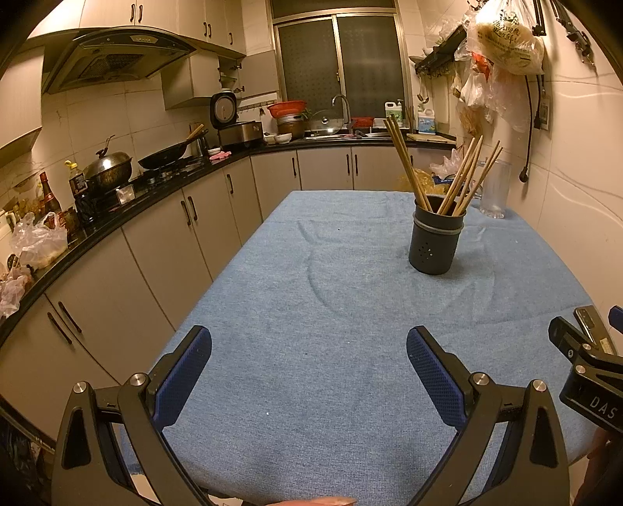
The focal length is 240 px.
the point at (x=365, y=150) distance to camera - 138.6 cm
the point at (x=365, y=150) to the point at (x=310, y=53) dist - 114.5 cm
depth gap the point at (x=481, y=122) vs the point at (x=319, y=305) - 48.1 cm
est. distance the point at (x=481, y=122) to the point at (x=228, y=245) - 156.3 cm
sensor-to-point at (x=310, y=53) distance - 150.9 cm
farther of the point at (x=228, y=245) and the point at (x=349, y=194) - the point at (x=228, y=245)
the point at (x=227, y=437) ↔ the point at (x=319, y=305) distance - 19.6 cm
